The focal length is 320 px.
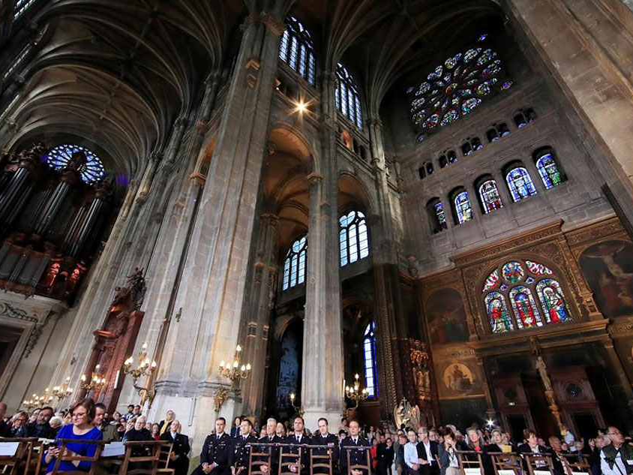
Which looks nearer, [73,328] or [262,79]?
[262,79]

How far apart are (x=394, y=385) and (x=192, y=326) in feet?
25.6

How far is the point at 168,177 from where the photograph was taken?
16.6 m

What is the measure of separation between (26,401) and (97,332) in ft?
21.3

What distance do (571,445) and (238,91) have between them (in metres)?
13.4

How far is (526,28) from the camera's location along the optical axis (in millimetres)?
6863

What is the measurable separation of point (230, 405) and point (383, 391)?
6.76 meters

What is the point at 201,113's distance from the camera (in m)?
15.1

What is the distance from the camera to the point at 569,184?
12.8 m

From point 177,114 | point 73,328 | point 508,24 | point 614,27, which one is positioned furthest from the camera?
point 177,114

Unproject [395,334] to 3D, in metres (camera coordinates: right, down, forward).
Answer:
(3.05, 3.77, 12.53)

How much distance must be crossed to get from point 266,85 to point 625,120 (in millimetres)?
10266

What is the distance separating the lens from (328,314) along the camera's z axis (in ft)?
32.9

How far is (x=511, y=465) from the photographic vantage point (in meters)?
5.20

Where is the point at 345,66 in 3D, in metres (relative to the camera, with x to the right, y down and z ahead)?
(1.84, -11.20, 20.93)

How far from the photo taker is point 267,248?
15.9 meters

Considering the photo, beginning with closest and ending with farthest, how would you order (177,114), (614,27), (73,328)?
(614,27) → (73,328) → (177,114)

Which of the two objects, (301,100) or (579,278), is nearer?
(579,278)

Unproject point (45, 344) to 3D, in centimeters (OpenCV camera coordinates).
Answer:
(-1510, 597, 1704)

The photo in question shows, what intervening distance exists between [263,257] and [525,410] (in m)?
11.5

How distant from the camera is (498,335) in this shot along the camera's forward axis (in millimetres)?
12141

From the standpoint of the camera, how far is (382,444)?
722 cm

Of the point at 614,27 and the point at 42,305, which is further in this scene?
the point at 42,305
